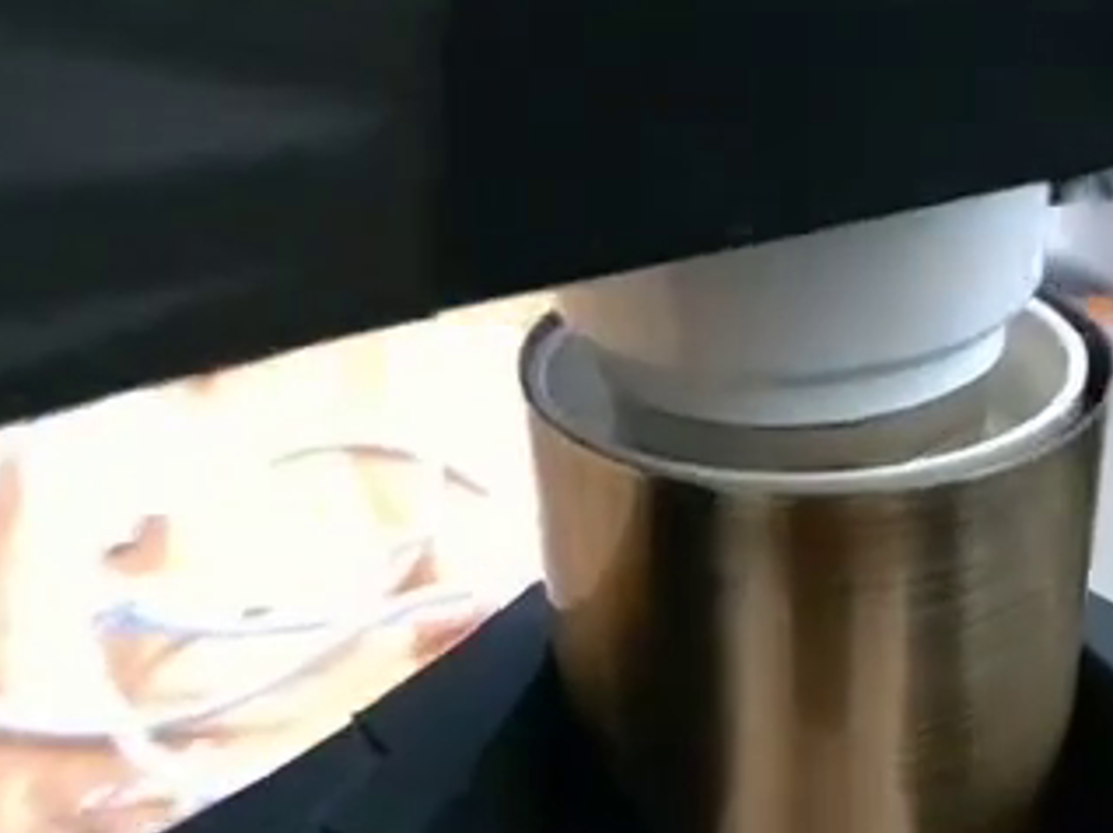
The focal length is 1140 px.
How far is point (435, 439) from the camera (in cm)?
36.8
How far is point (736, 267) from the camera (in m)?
0.07
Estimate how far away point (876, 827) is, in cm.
7.6
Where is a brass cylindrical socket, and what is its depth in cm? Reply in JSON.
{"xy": [824, 614], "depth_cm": 6.9}
